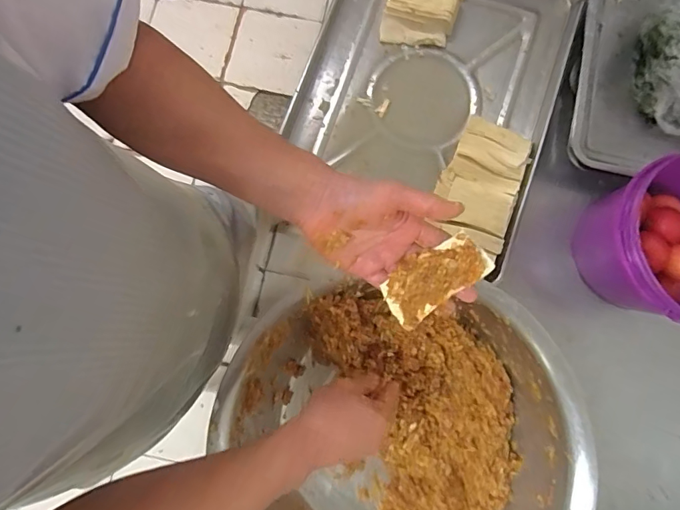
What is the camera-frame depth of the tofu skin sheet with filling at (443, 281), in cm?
46.3
